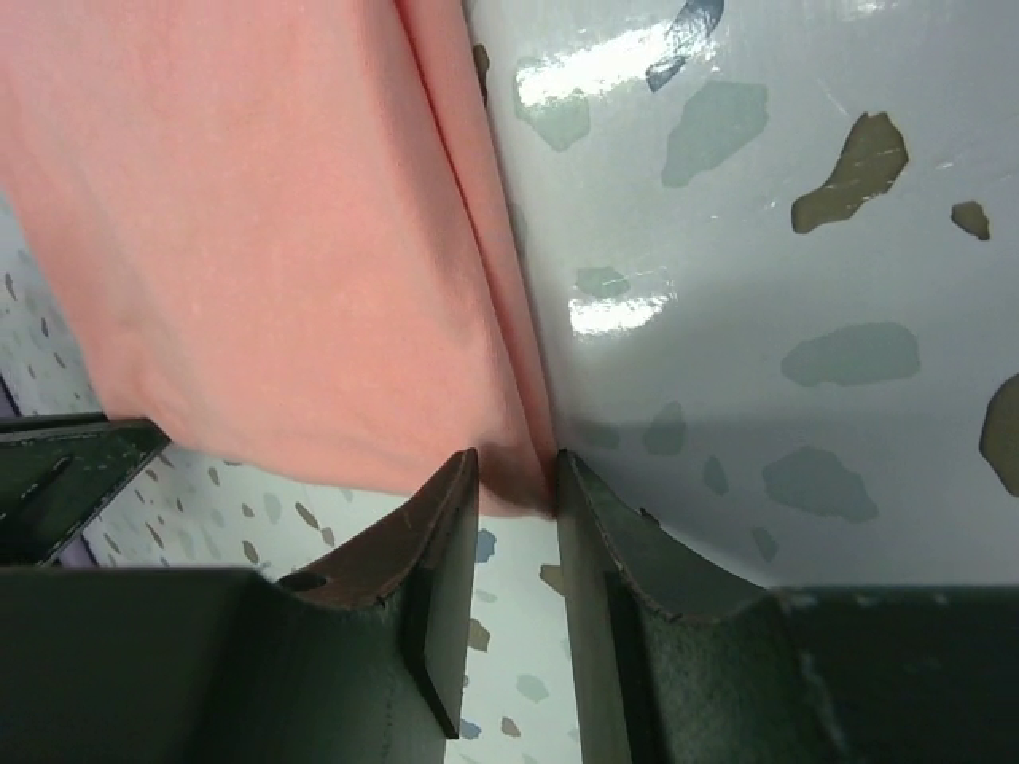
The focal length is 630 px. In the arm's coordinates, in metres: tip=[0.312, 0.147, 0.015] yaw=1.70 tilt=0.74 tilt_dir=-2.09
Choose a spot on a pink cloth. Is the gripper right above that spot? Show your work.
Pink cloth: at (252, 183)
Where the gripper would land: (516, 467)
Error right in the picture ~ -0.080 m
Error up in the picture ~ 0.060 m
Picture right, in the arm's axes = (cos(yaw), sin(yaw)) = (cos(1.70), sin(1.70)) = (-0.129, 0.992)
Picture up, in the arm's axes = (-sin(yaw), cos(yaw)) = (-0.992, -0.129)
Move = error right * picture right + error up * picture up = -0.080 * (-0.129, 0.992) + 0.060 * (-0.992, -0.129) = (-0.049, -0.087) m
Target = tip + move = (0.312, 0.147) + (-0.049, -0.087) = (0.263, 0.060) m
Length of the move = sqrt((-0.049)**2 + (-0.087)**2) = 0.100 m
Lined up (within 0.02 m)? 0.100 >= 0.02, so no
